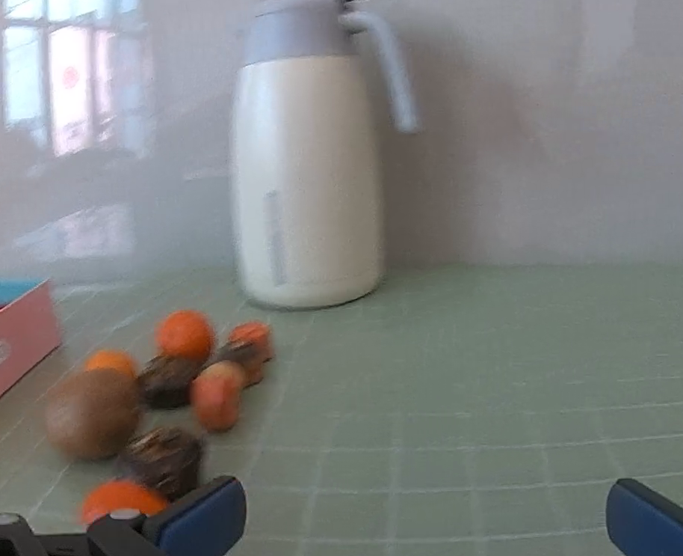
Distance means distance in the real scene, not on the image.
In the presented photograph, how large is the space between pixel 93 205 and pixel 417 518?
0.55 m

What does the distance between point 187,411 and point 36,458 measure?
0.327ft

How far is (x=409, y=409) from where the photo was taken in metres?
0.31

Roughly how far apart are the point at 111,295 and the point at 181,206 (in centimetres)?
12.2

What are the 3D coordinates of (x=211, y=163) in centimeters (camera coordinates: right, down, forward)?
(-14.0, -12.3, 58.2)

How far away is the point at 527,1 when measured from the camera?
19.09 inches

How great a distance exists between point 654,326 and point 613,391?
0.12 m

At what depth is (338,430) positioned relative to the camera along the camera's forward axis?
0.29 meters

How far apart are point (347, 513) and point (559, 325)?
24.5 centimetres

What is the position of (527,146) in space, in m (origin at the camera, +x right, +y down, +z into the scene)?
(0.180, -0.135, 0.525)

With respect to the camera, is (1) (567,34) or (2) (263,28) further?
(1) (567,34)

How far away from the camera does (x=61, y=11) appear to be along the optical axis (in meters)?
0.56

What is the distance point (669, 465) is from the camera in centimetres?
22.8

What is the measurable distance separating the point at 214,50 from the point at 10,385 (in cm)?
37.8

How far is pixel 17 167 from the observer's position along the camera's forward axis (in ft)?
2.03

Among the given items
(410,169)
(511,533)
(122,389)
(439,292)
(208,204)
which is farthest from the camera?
(208,204)

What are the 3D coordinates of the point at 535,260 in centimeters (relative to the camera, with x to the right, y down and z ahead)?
(19.8, -2.1, 55.2)

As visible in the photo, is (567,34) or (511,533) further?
(567,34)

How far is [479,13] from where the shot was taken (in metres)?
0.50

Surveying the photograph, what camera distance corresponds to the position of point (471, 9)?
497 mm

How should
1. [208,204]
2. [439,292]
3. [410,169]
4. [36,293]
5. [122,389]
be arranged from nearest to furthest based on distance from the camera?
1. [122,389]
2. [36,293]
3. [439,292]
4. [410,169]
5. [208,204]

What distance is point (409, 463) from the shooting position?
0.850ft
